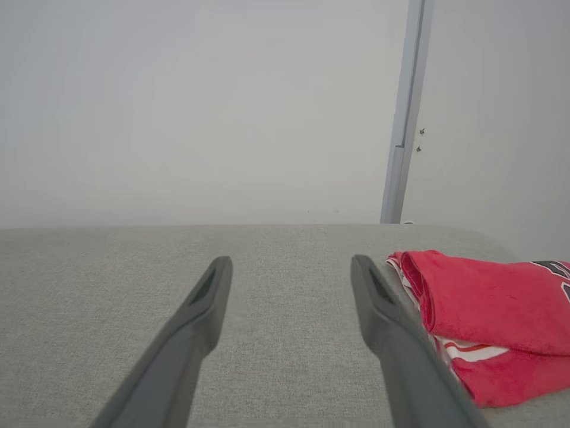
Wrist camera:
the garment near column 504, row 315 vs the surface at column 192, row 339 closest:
The surface at column 192, row 339
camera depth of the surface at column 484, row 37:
56.4 centimetres
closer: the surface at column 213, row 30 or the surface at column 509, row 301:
The surface at column 509, row 301
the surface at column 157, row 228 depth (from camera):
47.4 centimetres
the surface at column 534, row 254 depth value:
77.0 centimetres
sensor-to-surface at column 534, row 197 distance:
70.4 centimetres
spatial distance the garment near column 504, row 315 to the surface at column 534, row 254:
70.7 centimetres
